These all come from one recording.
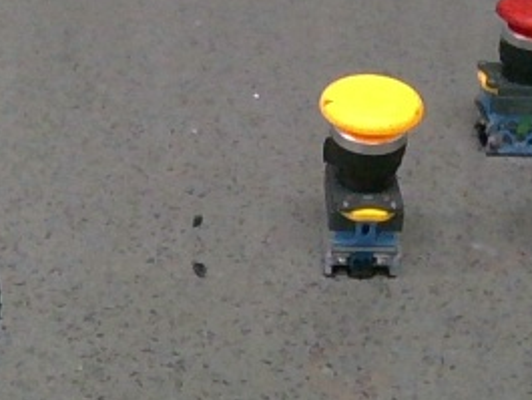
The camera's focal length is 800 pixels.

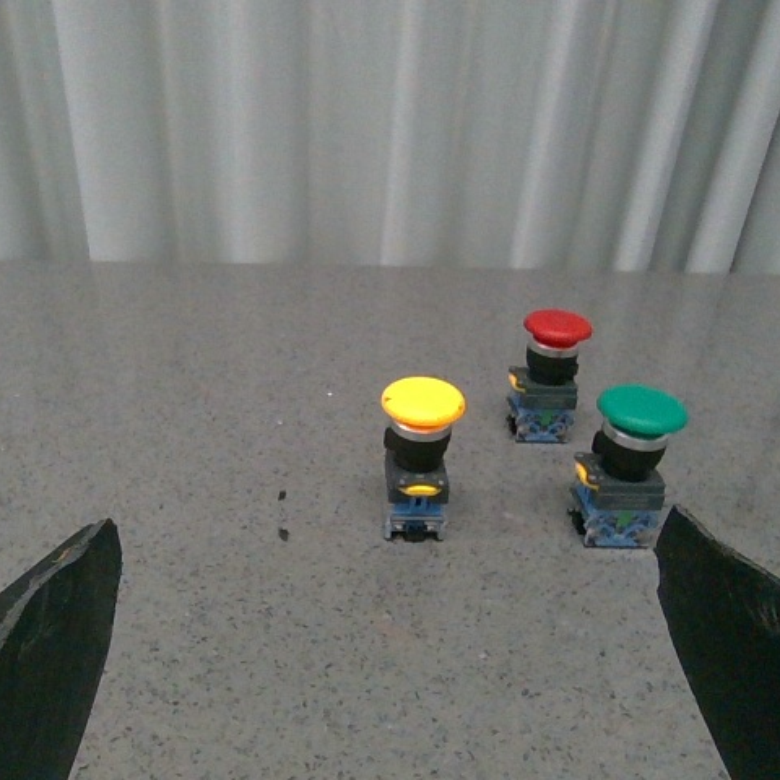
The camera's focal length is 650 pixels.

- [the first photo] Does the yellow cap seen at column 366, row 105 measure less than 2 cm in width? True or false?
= false
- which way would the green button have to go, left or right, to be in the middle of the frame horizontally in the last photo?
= left
